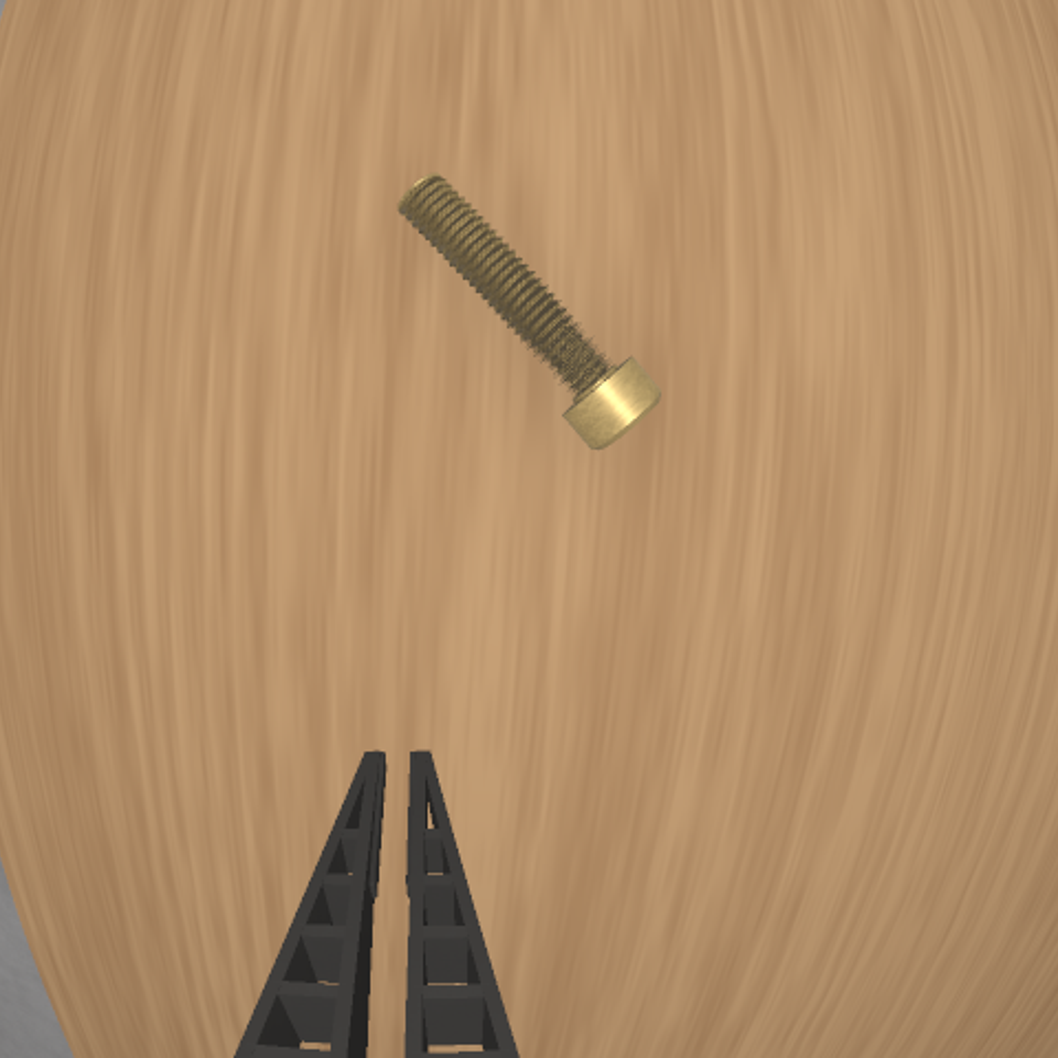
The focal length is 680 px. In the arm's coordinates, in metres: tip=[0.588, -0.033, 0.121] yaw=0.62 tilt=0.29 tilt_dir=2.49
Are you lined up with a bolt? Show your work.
Bolt: at (532, 314)
Going straight down, the gripper lands at: (443, 612)
Offset right in the image ~ 0.033 m
Offset up in the image ~ 0.103 m
Image right, in the arm's axes = (cos(yaw), sin(yaw)) = (cos(0.62), sin(0.62)) = (0.814, 0.581)
Image up, in the arm's axes = (-sin(yaw), cos(yaw)) = (-0.581, 0.814)
Move = offset right * image right + offset up * image up = 0.033 * (0.814, 0.581) + 0.103 * (-0.581, 0.814) = (-0.033, 0.103) m
Target = tip + move = (0.588, -0.033) + (-0.033, 0.103) = (0.555, 0.070) m
Distance to move = sqrt((-0.033)**2 + 0.103**2) = 0.108 m
Lined up (within 0.02 m)? 0.108 >= 0.02, so no
